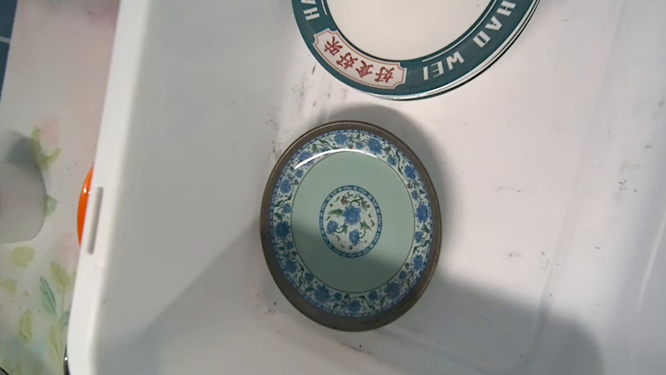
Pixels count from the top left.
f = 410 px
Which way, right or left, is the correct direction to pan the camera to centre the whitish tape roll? left
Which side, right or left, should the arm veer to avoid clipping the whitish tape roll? right
